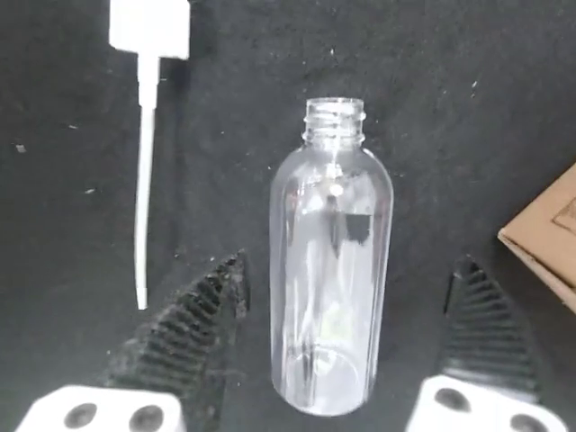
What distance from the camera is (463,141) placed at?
15.6 cm

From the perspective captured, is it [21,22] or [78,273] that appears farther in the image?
[78,273]

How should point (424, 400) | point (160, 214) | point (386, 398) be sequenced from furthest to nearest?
point (386, 398) → point (160, 214) → point (424, 400)

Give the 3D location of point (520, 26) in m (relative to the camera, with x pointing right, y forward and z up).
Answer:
(0.084, 0.144, 0.065)

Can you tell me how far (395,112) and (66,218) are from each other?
0.132m

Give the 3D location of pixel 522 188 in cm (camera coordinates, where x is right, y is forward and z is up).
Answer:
(9.5, 16.4, 0.9)

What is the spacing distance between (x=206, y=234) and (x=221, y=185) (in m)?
0.021

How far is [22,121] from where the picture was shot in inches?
5.83

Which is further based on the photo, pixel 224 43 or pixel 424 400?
pixel 224 43

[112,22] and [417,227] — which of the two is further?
[417,227]

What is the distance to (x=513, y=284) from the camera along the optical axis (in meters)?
0.177

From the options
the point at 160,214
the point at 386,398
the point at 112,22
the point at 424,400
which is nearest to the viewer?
the point at 424,400

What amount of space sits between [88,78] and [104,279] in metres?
0.079

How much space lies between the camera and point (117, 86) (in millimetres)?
145

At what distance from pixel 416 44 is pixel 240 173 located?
7.8cm

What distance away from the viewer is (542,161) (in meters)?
0.161

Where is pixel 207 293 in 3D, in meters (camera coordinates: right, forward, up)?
(-0.021, 0.112, -0.023)

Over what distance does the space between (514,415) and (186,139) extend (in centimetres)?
12.6

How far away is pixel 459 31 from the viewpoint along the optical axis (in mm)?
143

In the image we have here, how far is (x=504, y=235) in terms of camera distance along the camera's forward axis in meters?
0.165

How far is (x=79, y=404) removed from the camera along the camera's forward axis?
0.076 m

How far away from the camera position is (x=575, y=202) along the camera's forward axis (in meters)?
0.146

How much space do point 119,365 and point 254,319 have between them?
0.303 feet
